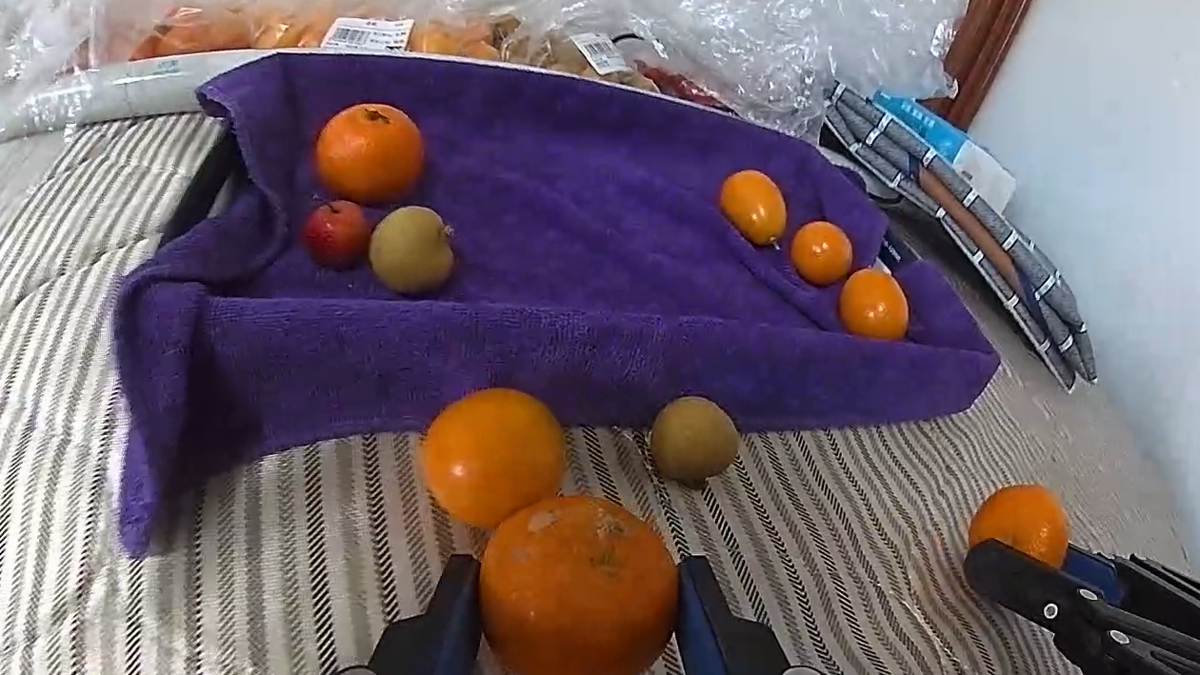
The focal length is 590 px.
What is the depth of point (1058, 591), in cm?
13.0
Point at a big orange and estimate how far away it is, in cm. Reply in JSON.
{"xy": [578, 584], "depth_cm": 10.3}
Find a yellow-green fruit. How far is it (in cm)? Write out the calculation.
Position in the image: (694, 437)
Edges: (653, 461), (728, 418)
Apparent size = √((728 - 653)² + (461 - 418)²) = 86 px
Real size ≈ 2.5 cm
Depth = focal length × real size / apparent size = 590 × 2.5 / 86 = 17.2 cm
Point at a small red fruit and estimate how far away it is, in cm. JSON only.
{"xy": [335, 235], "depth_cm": 17.2}
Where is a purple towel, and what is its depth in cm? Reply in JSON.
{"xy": [605, 291], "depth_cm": 21.0}
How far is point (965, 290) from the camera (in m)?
0.370
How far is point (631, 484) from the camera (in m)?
0.166
